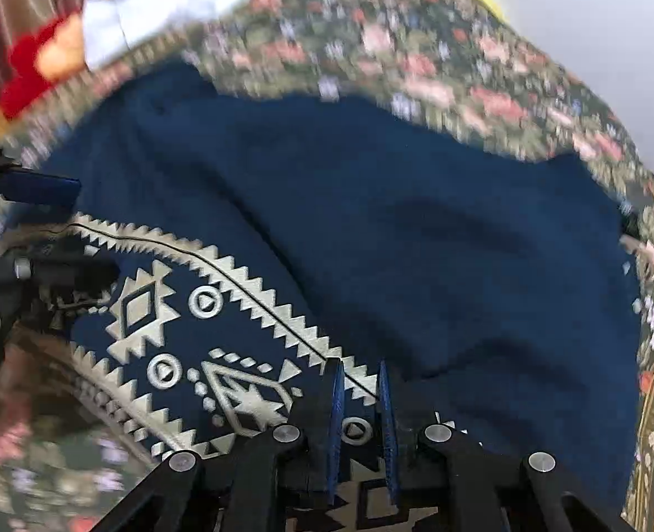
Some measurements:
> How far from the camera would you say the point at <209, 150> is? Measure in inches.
6.4 in
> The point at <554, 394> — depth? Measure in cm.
10.2 cm
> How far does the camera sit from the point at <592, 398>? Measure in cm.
9.9 cm
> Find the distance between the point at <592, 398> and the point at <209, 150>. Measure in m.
0.213 m
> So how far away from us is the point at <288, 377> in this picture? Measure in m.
0.111 m
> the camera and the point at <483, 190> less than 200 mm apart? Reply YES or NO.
YES
